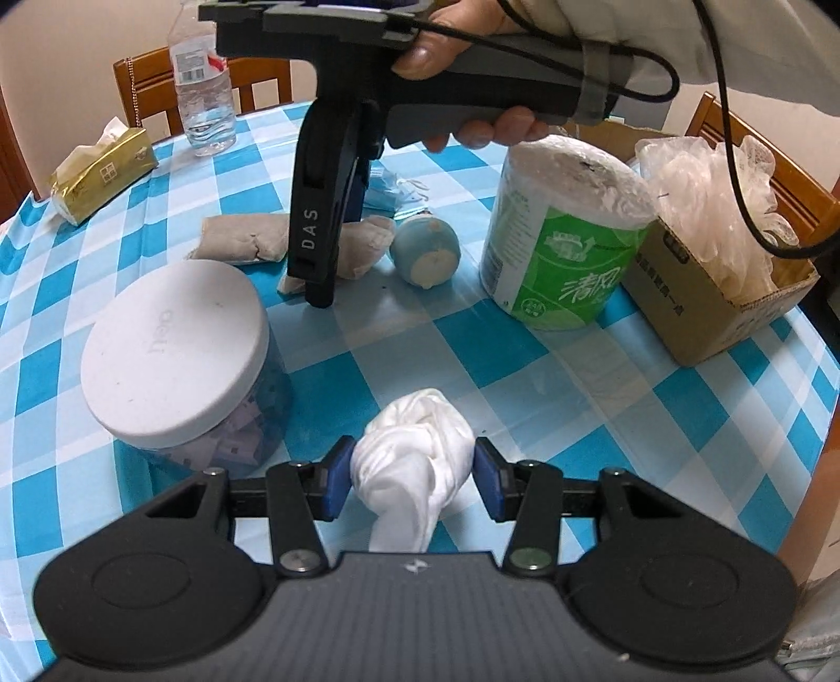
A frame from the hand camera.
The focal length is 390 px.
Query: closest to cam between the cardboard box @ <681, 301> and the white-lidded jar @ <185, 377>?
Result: the white-lidded jar
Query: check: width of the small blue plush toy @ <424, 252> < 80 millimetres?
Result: yes
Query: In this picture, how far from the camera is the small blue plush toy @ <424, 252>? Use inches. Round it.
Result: approximately 9 inches
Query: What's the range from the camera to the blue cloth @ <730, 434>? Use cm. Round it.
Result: approximately 21 centimetres
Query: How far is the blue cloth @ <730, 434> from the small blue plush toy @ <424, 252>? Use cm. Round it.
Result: approximately 25 centimetres
